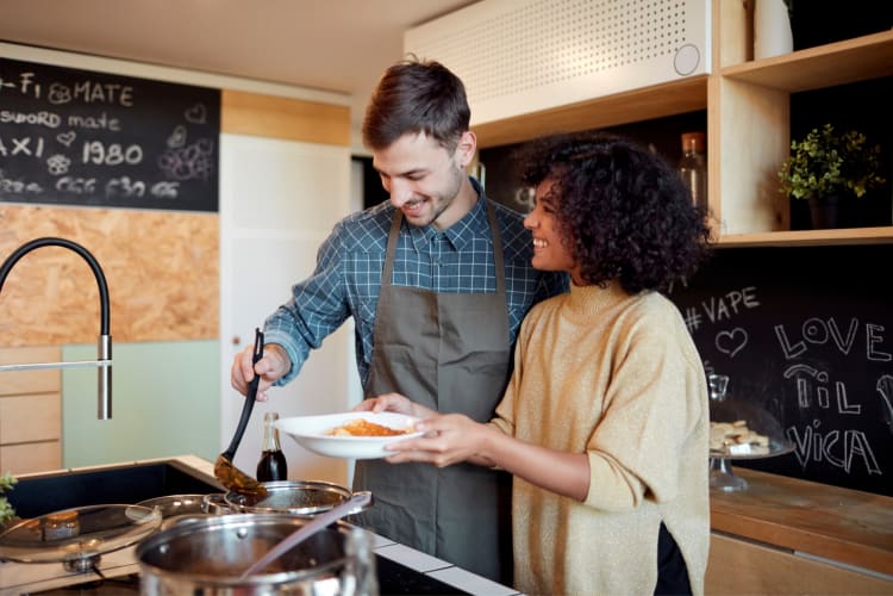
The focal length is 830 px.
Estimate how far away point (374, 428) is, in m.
1.37
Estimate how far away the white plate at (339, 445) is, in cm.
123.6
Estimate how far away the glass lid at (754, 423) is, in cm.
222.3
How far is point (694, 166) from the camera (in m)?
2.35
